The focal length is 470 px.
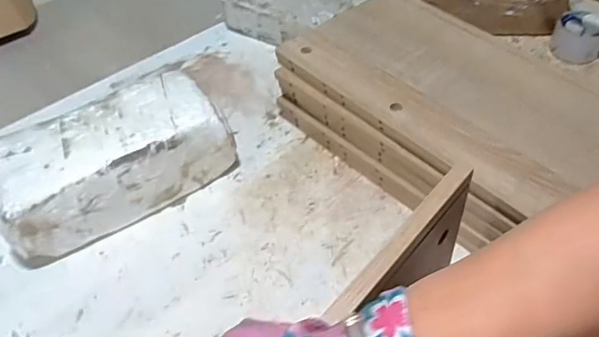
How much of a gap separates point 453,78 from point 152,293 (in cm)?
43.0

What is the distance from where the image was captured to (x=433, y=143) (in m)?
0.504

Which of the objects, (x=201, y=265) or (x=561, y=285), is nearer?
(x=561, y=285)

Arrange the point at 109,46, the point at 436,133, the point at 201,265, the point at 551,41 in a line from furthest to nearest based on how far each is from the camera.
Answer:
1. the point at 109,46
2. the point at 551,41
3. the point at 201,265
4. the point at 436,133

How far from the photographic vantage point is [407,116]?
1.744 ft

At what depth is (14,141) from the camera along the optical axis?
58.3cm

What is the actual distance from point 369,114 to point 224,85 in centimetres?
31.2

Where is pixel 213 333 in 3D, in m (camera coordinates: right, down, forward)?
(-0.083, 0.169, 0.516)

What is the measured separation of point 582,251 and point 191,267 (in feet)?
1.514

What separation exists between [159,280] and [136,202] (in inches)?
3.68

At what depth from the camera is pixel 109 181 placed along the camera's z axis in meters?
0.558

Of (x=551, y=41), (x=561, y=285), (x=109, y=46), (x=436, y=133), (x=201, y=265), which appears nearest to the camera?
(x=561, y=285)

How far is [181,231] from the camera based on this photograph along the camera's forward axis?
60.6 cm

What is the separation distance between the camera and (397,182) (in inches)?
22.28

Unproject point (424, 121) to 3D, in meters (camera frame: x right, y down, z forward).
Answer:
(0.145, -0.054, 0.527)

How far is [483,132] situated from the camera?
507 millimetres

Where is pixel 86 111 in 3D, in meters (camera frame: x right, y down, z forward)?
(-0.233, -0.066, 0.594)

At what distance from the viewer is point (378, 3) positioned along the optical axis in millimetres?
702

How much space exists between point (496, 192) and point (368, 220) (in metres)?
0.177

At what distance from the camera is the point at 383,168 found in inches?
22.73

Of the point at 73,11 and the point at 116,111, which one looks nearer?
the point at 116,111

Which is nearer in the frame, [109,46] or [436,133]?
[436,133]

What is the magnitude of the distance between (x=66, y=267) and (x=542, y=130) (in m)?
0.557
